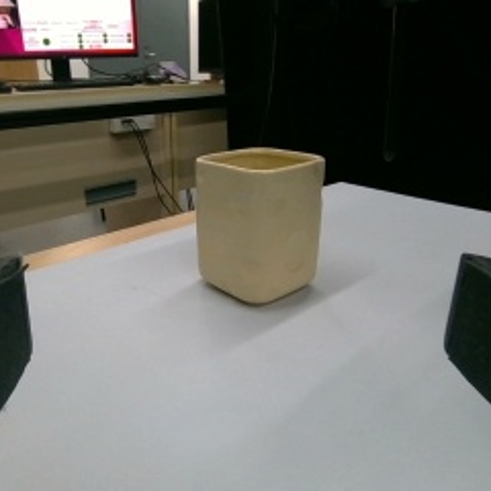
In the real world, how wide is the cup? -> 97 mm.
